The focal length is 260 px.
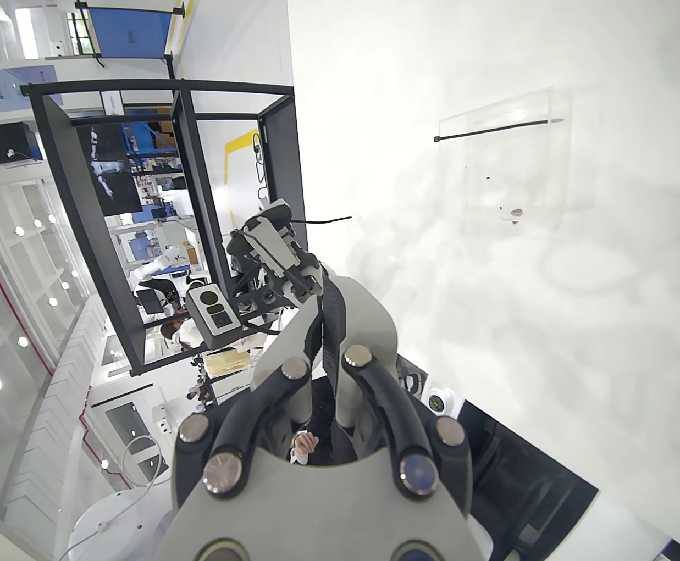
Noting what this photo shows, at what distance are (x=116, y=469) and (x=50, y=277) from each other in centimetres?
307.6

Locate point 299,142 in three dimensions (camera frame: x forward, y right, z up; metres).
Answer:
(0.529, -0.086, 0.279)

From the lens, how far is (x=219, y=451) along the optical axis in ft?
0.193

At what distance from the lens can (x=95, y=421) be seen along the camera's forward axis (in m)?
3.454

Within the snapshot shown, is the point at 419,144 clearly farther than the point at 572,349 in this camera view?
Yes

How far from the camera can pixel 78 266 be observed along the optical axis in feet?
13.296

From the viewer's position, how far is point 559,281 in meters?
0.235

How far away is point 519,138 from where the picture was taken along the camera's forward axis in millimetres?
227

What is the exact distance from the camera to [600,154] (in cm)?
18.7

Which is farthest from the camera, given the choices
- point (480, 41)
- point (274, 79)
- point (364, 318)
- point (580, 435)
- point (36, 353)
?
point (36, 353)

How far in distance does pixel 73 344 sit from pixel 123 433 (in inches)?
60.73

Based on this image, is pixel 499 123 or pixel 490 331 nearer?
pixel 499 123

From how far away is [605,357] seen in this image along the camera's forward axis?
21.8cm

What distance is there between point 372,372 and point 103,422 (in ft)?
17.443

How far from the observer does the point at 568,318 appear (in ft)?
0.776

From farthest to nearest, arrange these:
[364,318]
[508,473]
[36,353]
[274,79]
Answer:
[36,353]
[274,79]
[508,473]
[364,318]

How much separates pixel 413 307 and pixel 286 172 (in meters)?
0.754

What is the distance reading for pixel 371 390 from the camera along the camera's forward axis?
0.077m

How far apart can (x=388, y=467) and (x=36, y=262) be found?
18.383 ft

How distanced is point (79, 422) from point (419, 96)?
4.936 m

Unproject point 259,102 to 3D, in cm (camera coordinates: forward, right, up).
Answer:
(177.9, -57.7, 124.0)

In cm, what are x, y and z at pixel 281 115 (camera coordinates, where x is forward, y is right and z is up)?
(86.7, -20.3, 55.4)

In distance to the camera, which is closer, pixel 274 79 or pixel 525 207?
pixel 525 207
